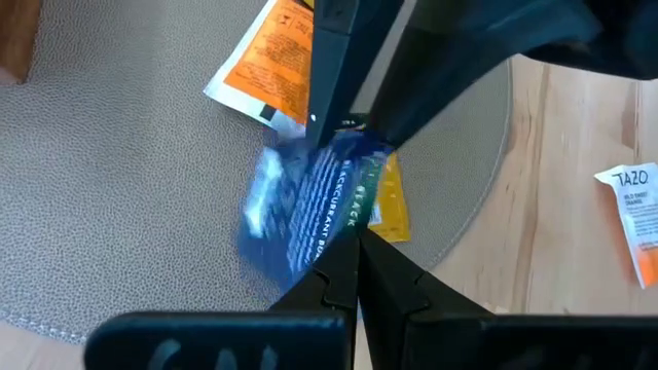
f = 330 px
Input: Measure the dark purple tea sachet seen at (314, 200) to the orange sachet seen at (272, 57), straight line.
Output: Close to 11.4 centimetres.
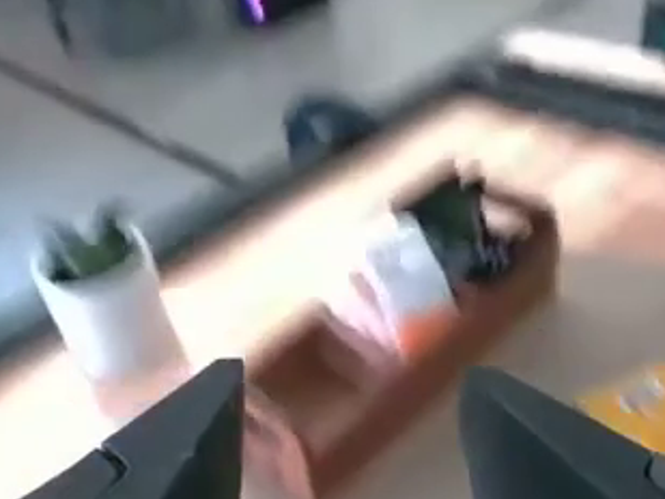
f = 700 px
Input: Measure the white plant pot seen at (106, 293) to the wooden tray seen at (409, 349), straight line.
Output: Close to 19.8 centimetres.
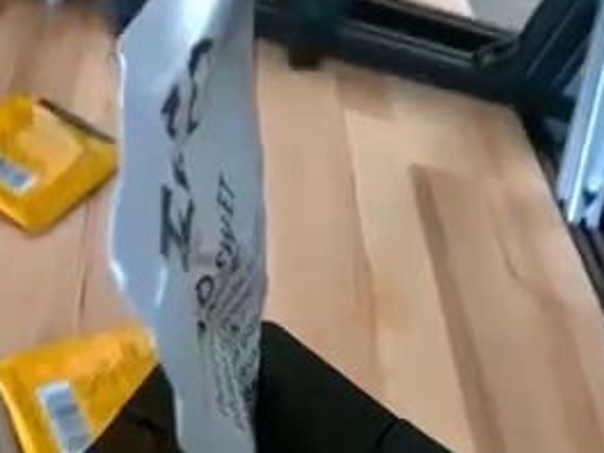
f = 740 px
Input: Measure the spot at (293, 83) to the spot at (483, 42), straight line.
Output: Close to 16.9 centimetres.
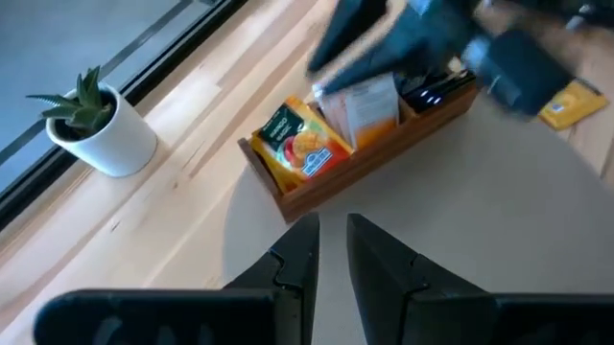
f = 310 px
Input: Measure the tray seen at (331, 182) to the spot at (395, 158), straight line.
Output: Close to 8.7 centimetres.
